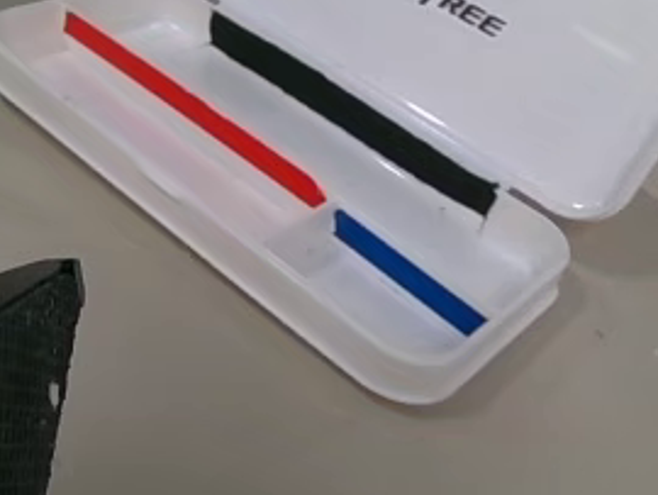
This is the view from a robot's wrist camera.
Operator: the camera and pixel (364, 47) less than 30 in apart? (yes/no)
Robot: yes
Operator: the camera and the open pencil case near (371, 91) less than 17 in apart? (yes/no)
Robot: yes
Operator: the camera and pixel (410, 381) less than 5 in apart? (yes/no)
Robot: no
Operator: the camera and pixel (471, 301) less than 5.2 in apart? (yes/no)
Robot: no
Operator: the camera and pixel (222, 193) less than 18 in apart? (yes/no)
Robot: yes
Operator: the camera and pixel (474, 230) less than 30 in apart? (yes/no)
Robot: yes
